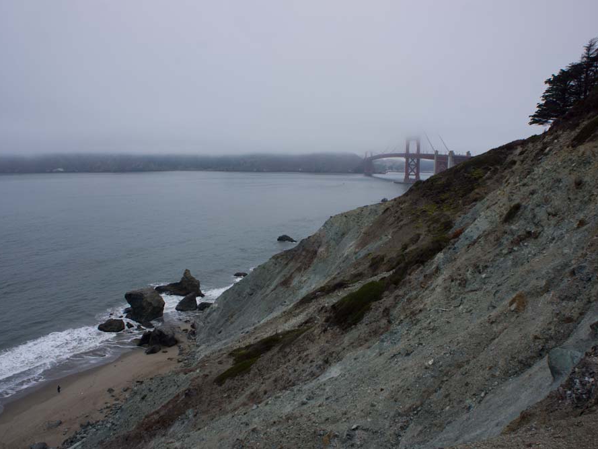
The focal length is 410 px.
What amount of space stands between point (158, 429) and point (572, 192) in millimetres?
20624

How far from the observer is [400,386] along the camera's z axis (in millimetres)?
12209

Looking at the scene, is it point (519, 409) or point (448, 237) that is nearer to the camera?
point (519, 409)

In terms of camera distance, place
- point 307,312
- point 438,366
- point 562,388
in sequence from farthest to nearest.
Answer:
1. point 307,312
2. point 438,366
3. point 562,388

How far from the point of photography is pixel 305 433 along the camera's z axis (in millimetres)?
12414

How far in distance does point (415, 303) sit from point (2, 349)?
3787 centimetres

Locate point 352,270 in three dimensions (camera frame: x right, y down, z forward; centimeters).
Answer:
(378, 328, 2893)

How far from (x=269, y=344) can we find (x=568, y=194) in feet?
52.0

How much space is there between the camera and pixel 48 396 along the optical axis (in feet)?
100

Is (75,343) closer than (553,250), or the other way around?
(553,250)

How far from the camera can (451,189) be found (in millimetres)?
33344

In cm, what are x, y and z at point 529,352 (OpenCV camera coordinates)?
(565, 314, 1014)

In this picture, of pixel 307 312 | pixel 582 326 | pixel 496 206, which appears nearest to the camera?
pixel 582 326

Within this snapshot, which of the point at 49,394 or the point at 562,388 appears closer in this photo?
the point at 562,388

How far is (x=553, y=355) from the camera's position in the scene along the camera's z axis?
844 centimetres

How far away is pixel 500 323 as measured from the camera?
12.0 metres

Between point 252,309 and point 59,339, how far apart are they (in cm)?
1919

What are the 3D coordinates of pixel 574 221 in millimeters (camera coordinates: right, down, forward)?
(9606, -90, 14416)

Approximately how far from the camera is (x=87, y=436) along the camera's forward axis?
23.4 metres

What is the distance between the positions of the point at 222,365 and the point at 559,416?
18785mm

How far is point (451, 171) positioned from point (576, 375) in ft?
100

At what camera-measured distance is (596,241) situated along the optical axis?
1207 centimetres

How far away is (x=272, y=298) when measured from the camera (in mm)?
35888
